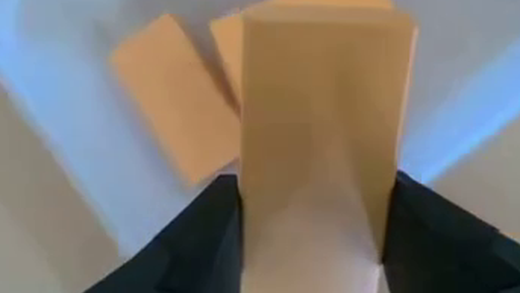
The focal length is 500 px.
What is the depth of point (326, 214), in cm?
9.4
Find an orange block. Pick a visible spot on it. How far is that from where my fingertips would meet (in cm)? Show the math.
Where the fingertips would meet: at (311, 201), depth: about 10.9 cm
Orange block: at (325, 102), depth: about 8.6 cm
Forward = object depth - fingertip depth = 8.6 - 10.9 = -2.3 cm
Right of the fingertips: about 0.0 cm
Down from the fingertips: about -2.1 cm
Distance = sqrt(forward^2 + right^2 + down^2) = sqrt((-2.3)^2 + 0.0^2 + (-2.1)^2) = 3.1 cm
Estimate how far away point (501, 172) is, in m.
0.192
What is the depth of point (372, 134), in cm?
8.8
